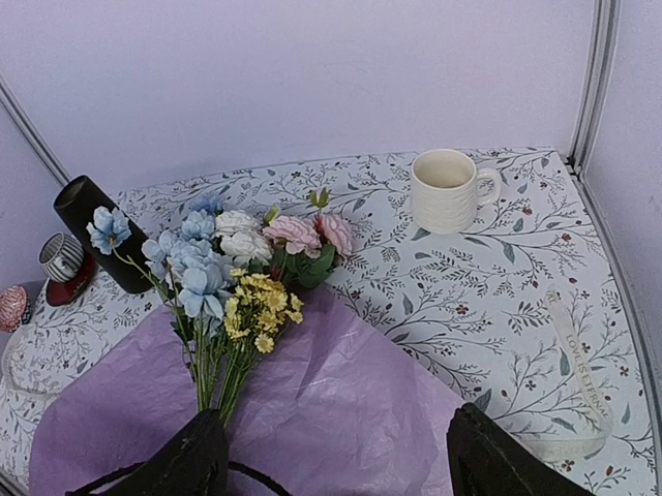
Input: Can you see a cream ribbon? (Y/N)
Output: Y.
